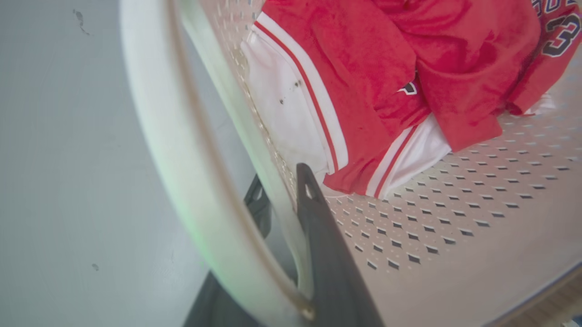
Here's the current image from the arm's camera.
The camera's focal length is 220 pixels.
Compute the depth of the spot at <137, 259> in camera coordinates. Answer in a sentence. The spot at <137, 259> appears at a camera distance of 23.1 centimetres.
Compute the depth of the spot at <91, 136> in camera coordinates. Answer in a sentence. The spot at <91, 136> appears at a camera distance of 21.1 centimetres.
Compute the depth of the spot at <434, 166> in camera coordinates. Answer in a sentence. The spot at <434, 166> appears at a camera distance of 21.3 centimetres.
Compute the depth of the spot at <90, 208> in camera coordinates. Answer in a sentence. The spot at <90, 208> appears at a camera distance of 21.9 centimetres.
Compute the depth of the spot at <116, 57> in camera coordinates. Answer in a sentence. The spot at <116, 57> appears at a camera distance of 20.4 centimetres.
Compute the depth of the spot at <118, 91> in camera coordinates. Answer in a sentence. The spot at <118, 91> appears at a camera distance of 20.8 centimetres.
